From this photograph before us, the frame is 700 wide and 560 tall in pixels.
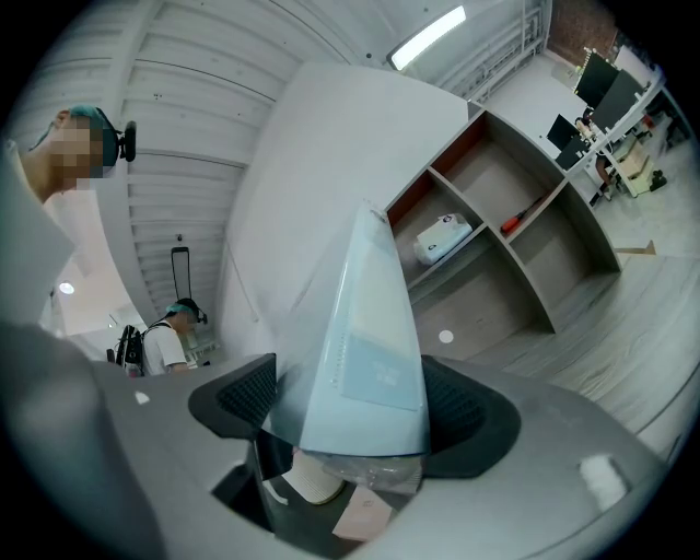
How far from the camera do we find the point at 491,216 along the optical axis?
1.240 feet

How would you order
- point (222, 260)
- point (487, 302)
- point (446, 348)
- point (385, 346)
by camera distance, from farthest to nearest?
1. point (222, 260)
2. point (446, 348)
3. point (487, 302)
4. point (385, 346)

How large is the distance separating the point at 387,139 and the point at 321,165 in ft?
1.15

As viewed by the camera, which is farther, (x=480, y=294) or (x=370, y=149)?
(x=370, y=149)

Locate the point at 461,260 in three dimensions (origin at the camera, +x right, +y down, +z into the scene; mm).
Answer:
(335, -50, 441)

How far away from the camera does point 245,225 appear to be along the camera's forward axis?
1306 mm

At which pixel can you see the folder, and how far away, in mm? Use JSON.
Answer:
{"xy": [368, 360], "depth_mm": 67}

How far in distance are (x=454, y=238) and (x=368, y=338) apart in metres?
0.39

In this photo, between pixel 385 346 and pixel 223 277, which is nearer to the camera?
pixel 385 346

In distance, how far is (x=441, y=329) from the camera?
0.51 metres

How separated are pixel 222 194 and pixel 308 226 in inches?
56.96

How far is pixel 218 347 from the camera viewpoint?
3.49 metres

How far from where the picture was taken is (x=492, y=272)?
39.8cm

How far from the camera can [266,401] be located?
7.1 centimetres

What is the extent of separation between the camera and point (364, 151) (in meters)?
0.58

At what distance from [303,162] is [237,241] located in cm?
113.4

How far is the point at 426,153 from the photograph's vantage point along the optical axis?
0.45 metres

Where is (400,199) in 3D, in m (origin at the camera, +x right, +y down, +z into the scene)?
(0.146, -0.221, 0.433)
